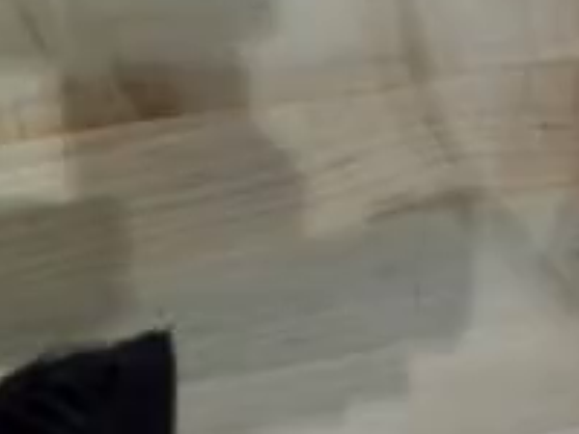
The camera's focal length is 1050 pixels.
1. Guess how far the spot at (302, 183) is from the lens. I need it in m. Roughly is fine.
0.36 m
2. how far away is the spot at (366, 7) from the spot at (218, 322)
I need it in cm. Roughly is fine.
12 cm
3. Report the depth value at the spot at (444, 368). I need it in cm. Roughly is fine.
39 cm
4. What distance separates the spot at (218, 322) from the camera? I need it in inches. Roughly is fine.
14 in
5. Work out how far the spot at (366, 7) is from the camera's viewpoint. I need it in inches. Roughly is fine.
14 in
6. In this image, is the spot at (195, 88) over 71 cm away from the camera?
No
